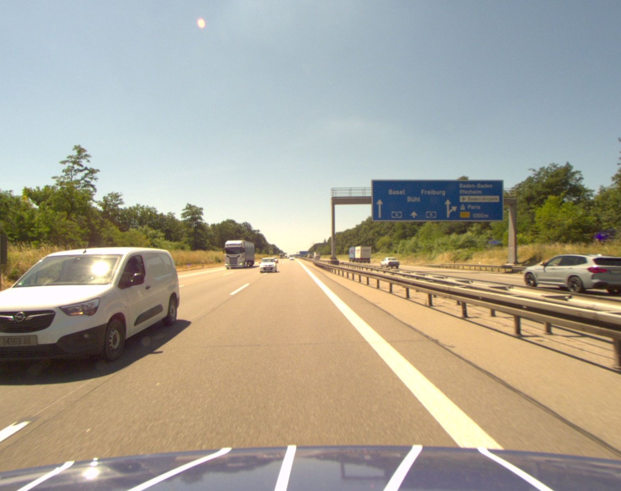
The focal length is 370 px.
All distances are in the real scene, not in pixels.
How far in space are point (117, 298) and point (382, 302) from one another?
8.81 meters

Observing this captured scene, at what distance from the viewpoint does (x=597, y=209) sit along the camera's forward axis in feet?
190

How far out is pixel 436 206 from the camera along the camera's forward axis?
41.1 metres

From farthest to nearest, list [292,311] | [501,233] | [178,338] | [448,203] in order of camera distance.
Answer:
[501,233] > [448,203] > [292,311] > [178,338]

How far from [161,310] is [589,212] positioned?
222ft

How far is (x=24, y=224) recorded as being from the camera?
113ft

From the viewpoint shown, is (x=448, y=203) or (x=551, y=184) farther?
(x=551, y=184)

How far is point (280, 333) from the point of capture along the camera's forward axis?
776cm

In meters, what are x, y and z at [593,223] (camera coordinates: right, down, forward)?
(41.08, -2.99, 56.66)

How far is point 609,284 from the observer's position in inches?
559

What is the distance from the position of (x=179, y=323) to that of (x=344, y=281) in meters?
13.5

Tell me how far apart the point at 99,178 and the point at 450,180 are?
149 feet

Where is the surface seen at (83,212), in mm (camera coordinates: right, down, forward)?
(-28238, -4007, 44577)

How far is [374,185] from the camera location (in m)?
40.8

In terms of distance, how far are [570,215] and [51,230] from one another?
208 ft

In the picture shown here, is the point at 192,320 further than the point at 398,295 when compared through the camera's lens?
No

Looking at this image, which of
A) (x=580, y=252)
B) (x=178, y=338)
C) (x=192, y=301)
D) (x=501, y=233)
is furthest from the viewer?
(x=501, y=233)

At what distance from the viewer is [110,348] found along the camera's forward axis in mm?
5332

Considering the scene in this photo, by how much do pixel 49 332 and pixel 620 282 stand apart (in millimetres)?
17116

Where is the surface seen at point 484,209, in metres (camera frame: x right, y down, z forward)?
(18.66, -3.83, 41.41)

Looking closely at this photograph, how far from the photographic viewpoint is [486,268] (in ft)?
150

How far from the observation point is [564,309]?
6.80 m
